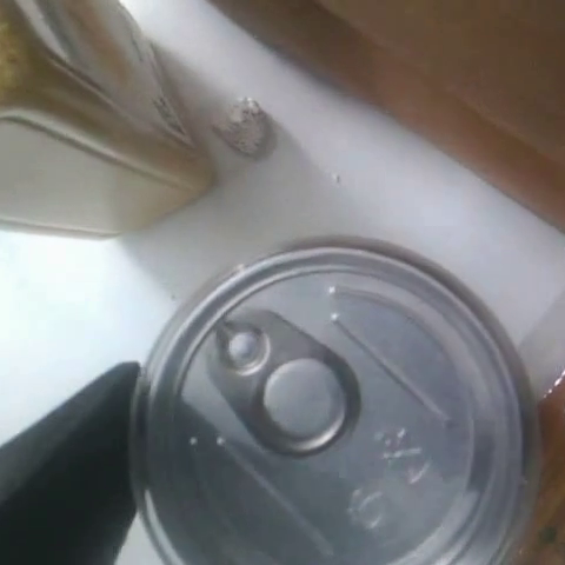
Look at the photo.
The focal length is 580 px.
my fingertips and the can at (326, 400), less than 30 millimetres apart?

yes

